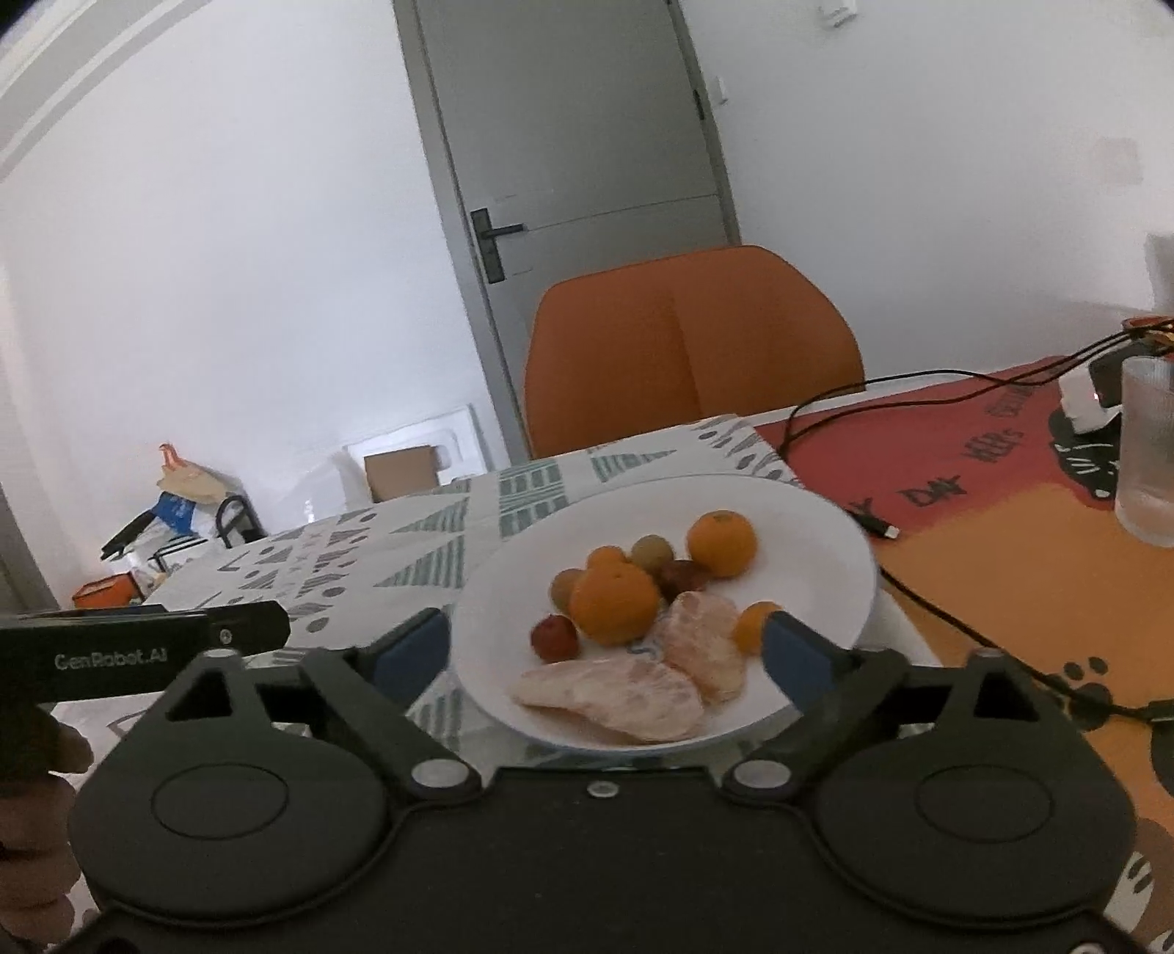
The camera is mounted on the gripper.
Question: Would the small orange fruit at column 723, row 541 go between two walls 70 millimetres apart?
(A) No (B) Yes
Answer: B

